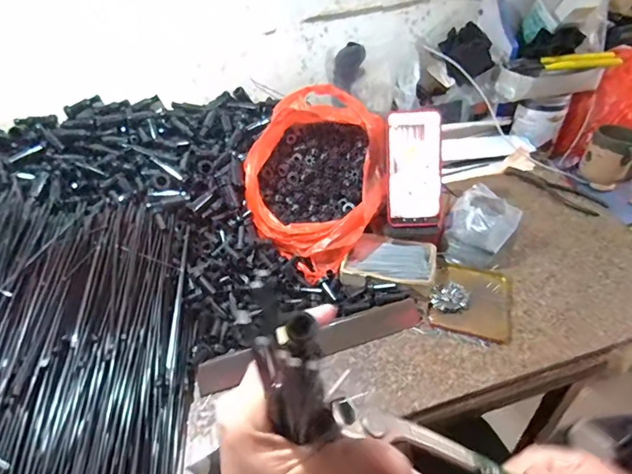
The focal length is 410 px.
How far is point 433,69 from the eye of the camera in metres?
0.92

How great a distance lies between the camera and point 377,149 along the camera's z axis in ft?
1.98

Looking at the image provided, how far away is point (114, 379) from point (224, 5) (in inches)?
25.43

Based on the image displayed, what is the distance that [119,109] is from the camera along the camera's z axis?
2.573 feet

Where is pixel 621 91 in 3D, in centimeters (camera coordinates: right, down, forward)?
(60.6, -28.8, 81.6)

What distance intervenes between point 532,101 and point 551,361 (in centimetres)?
54.9

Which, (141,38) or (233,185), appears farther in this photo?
(141,38)

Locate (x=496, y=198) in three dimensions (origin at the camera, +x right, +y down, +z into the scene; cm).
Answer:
(27.8, -5.9, 63.5)

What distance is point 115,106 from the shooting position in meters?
0.78

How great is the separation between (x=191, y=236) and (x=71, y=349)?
0.21m

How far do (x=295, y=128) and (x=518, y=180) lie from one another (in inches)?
16.87

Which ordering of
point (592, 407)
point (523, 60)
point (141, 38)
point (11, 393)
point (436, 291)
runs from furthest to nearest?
point (592, 407) → point (523, 60) → point (141, 38) → point (436, 291) → point (11, 393)

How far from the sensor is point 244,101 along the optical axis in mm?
847

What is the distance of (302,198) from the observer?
64.8 centimetres

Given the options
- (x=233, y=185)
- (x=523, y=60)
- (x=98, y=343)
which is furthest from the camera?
(x=523, y=60)

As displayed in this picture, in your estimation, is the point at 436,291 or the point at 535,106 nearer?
the point at 436,291

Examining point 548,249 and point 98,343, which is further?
point 548,249

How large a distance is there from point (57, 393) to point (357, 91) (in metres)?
0.66

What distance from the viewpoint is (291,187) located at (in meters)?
0.66

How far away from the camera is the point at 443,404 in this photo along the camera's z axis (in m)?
0.46

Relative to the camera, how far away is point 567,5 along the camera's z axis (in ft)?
2.79

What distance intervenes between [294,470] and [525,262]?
1.764 feet

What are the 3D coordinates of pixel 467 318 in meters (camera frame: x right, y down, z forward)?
(0.197, 0.106, 0.538)
